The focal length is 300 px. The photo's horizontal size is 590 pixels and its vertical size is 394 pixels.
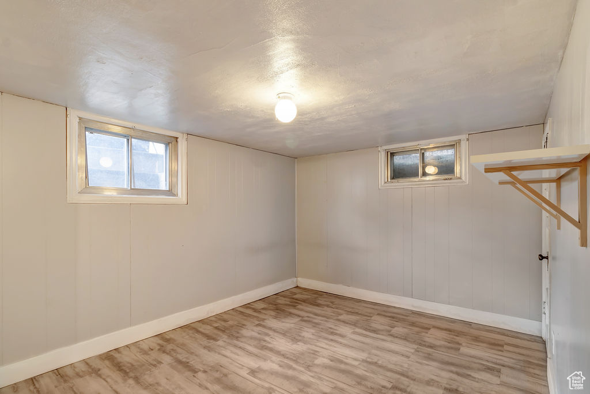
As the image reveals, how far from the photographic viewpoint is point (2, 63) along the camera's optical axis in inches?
76.6

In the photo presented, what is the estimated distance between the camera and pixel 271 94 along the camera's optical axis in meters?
2.50

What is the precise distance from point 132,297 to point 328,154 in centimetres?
350

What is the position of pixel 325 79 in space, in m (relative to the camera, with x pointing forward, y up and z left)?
(2.21, 0.86, -0.22)

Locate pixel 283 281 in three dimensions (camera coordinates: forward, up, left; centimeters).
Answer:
(520, -145, 19)

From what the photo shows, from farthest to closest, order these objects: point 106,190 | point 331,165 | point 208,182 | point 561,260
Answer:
point 331,165 > point 208,182 > point 106,190 > point 561,260

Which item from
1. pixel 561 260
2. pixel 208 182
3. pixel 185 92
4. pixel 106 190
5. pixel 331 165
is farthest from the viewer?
pixel 331 165

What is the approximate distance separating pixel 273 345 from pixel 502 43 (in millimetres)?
3115

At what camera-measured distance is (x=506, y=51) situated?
1801 millimetres

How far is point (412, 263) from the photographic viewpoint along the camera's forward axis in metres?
4.20

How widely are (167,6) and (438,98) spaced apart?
2183 mm

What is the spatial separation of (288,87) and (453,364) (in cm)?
282

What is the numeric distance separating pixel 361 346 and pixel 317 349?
0.45 meters

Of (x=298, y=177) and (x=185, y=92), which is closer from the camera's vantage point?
(x=185, y=92)

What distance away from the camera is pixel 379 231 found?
4.52 meters

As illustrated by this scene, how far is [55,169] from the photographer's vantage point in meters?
2.72

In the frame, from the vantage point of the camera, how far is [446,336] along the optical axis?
130 inches

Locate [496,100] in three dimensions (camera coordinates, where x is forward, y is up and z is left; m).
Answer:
(2.63, 0.84, -1.76)

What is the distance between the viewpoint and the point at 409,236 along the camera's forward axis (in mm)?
4227

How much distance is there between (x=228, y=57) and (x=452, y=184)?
3.26 m

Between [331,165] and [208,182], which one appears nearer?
[208,182]

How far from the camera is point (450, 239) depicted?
12.8 ft
